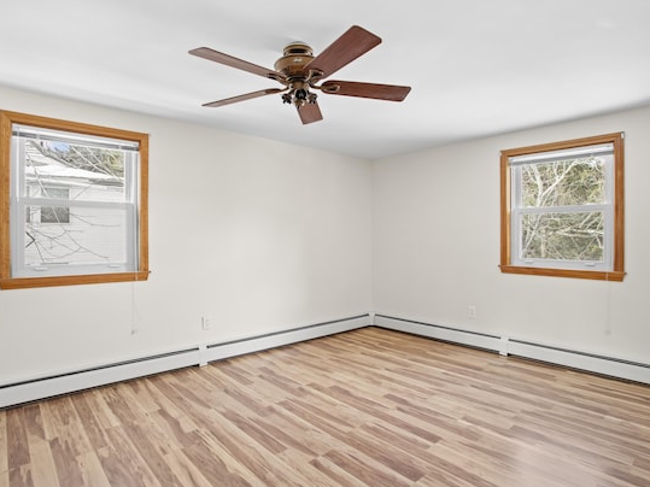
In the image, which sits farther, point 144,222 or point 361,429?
point 144,222

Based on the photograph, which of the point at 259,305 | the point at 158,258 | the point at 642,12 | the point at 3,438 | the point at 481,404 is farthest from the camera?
the point at 259,305

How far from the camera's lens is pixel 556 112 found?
3501mm

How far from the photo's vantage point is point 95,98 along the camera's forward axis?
3034 mm

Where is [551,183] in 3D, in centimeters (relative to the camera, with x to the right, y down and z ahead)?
(231, -61, 401)

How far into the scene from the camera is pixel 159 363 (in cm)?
351

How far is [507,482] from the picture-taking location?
2.03m

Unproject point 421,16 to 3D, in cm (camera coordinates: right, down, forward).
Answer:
(49, -115, 196)

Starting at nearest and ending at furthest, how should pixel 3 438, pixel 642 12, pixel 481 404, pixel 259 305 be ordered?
1. pixel 642 12
2. pixel 3 438
3. pixel 481 404
4. pixel 259 305

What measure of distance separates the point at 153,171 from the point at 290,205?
1.62 m

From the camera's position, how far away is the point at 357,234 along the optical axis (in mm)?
5448

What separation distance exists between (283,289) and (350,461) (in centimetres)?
255

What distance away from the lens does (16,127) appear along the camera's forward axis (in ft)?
9.36

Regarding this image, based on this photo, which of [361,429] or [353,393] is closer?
[361,429]

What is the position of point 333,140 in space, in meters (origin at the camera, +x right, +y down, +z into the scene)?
(0.09, -1.21, 4.49)

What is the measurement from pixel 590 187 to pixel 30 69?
472cm

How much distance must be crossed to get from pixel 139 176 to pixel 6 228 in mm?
1067

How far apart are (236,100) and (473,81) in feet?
5.55

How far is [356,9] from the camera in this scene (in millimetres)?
1873

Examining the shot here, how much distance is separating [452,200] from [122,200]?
11.8ft

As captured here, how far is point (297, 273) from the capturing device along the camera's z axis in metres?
4.73

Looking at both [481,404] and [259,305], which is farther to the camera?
[259,305]

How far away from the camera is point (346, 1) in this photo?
1816 millimetres
